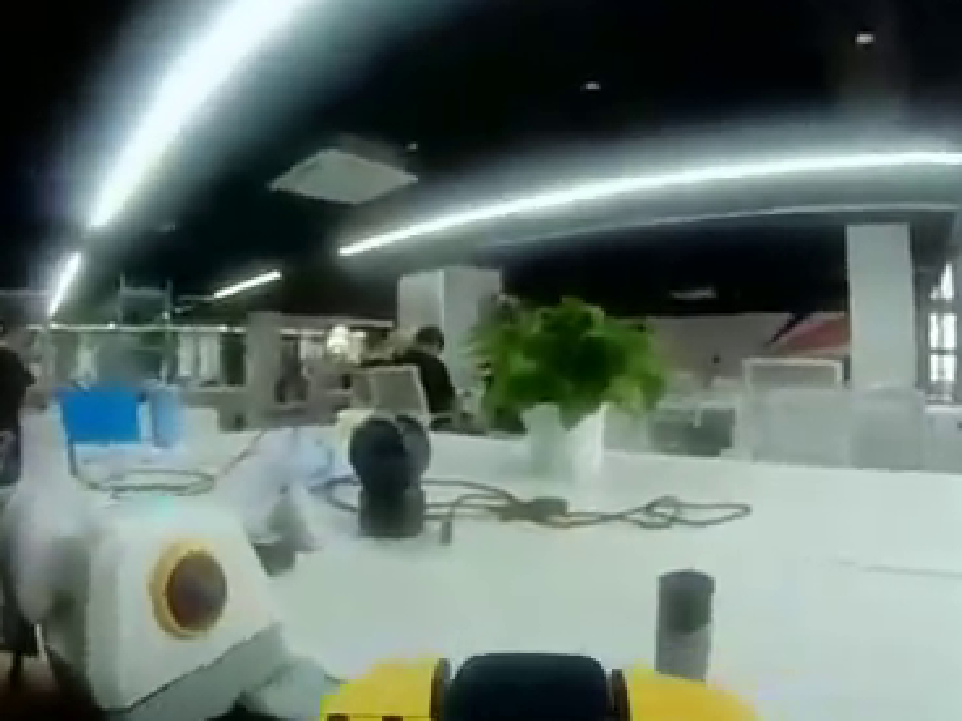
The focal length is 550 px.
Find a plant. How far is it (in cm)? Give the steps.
Position in the image: (571, 359)
Edges: (485, 366), (660, 359)
Size in the image = √((660 − 485)² + (366 − 359)²) = 175 px
True size ≈ 30.0 cm
Distance from the camera = focal length × true size / size in the image = 550 × 30.0 / 175 = 94.3 cm
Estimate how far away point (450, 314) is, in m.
4.906
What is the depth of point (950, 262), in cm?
433.9
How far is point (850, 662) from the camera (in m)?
0.295
